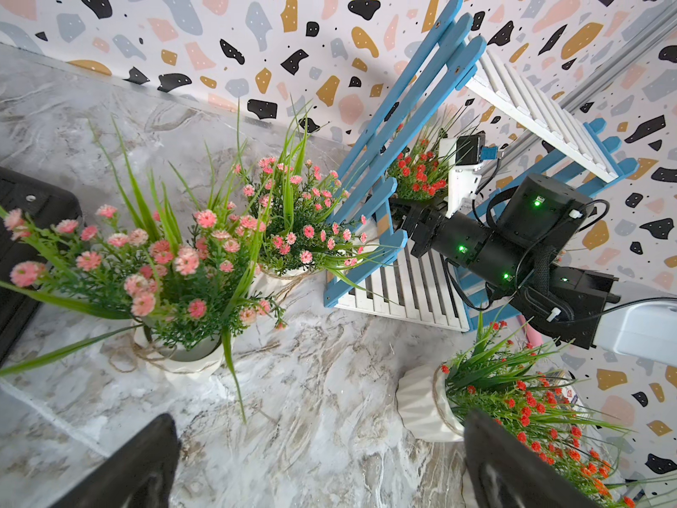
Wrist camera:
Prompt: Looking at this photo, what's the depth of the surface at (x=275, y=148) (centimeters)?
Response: 49.8

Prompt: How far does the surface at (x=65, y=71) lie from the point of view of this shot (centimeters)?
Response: 36.3

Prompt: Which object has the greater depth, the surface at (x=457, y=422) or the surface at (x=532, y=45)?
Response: surface at (x=532, y=45)

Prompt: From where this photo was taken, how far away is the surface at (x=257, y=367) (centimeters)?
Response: 31.9

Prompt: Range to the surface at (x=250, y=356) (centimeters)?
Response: 32.2

